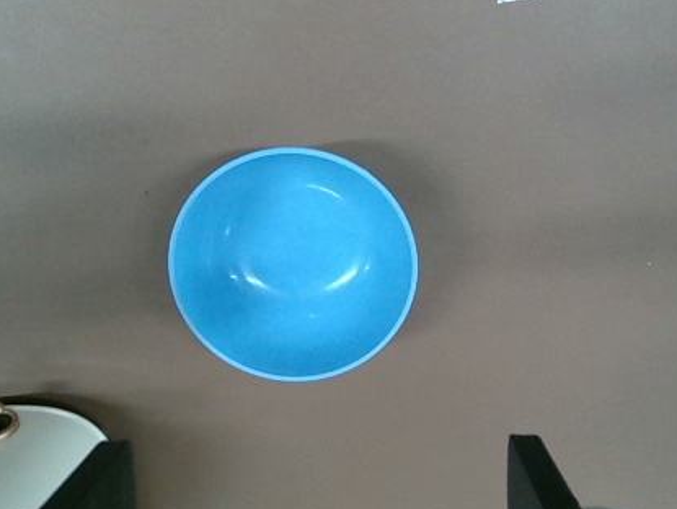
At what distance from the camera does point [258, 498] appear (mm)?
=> 463
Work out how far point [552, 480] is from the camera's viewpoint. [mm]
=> 127
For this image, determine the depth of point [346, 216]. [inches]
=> 14.9
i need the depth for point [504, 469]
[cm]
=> 45.2
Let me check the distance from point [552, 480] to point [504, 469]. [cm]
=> 34.9
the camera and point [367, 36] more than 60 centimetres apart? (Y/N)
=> N.
